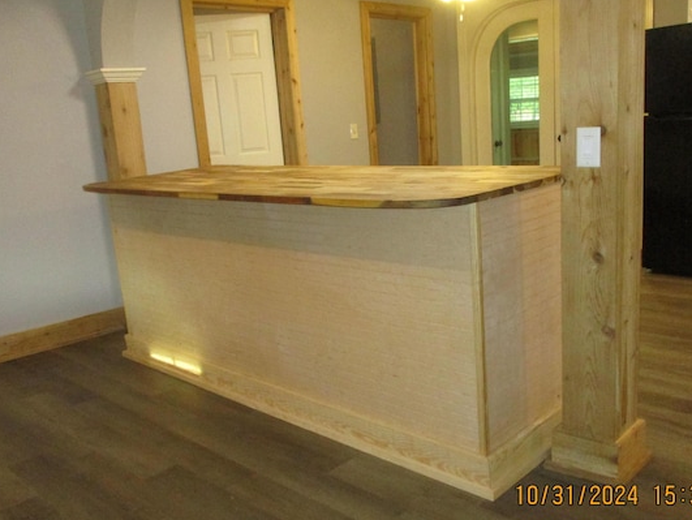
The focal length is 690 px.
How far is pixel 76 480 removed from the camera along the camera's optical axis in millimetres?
2554

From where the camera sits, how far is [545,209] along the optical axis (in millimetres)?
2401

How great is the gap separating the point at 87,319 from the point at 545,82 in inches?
168

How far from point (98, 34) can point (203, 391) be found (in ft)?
7.17

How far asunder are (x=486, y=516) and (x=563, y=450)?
0.41 metres

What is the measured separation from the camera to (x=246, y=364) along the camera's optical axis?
10.3 feet

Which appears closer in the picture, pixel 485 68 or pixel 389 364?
pixel 389 364

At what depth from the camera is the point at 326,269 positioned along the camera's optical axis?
2618 millimetres

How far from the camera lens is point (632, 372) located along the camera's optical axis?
89.4 inches

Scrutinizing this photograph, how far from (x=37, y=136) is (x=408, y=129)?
3399 millimetres

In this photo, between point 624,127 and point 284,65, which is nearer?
point 624,127

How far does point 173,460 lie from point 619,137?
194 centimetres

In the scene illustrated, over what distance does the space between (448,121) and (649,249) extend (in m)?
2.40

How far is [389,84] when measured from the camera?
641 centimetres

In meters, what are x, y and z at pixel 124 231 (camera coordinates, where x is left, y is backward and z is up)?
(1.18, -3.71, 0.15)

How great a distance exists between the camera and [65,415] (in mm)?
3153

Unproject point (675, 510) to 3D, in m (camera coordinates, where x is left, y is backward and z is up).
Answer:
(-0.99, -2.07, -0.75)

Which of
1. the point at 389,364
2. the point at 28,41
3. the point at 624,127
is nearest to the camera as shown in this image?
the point at 624,127

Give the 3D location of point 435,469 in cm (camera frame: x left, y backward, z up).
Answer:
(-31, -237, -72)

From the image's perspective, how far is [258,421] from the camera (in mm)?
2933

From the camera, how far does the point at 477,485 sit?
225 cm

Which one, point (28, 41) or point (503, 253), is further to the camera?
point (28, 41)

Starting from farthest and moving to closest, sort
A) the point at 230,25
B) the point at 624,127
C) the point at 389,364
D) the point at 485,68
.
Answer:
the point at 485,68, the point at 230,25, the point at 389,364, the point at 624,127
